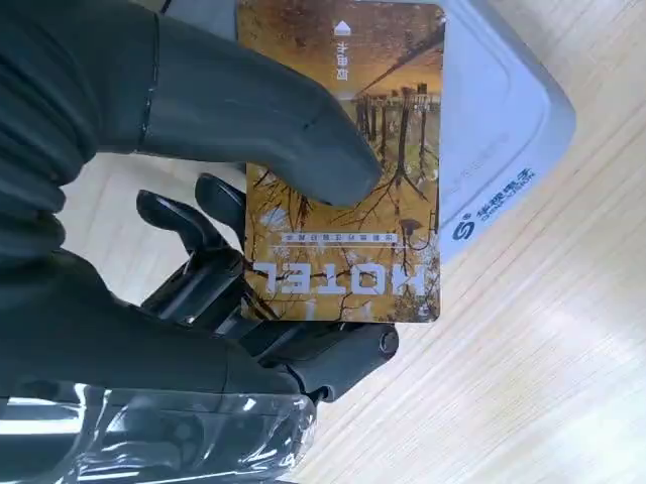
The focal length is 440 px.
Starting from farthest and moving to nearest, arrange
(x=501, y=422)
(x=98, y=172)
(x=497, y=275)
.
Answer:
(x=501, y=422) → (x=497, y=275) → (x=98, y=172)

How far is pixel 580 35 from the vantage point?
0.139 metres

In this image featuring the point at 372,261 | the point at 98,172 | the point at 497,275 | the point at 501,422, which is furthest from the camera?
the point at 501,422

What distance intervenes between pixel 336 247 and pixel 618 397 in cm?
26.8

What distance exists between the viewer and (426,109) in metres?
0.115

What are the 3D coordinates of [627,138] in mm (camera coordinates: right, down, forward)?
(121, -41, 162)

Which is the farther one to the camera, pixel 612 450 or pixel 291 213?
pixel 612 450

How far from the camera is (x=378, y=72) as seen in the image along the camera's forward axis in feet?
0.376

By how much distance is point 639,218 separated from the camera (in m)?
0.186

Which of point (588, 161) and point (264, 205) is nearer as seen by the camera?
point (264, 205)

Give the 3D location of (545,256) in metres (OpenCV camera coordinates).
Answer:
(0.104, 0.007, 0.194)

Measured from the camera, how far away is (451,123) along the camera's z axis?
0.127 metres

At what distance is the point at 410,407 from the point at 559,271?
0.385 feet

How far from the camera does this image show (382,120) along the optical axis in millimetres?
116

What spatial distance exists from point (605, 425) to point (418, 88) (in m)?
0.304

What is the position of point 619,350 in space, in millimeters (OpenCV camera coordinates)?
(176, 65, 241)

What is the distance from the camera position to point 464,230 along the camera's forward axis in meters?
0.151

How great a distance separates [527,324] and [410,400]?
8.1 cm

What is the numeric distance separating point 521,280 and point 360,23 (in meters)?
0.144

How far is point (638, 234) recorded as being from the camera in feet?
0.625

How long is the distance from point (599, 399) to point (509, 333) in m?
0.113

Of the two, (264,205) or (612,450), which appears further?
(612,450)

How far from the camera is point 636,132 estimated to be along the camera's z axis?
0.527 ft
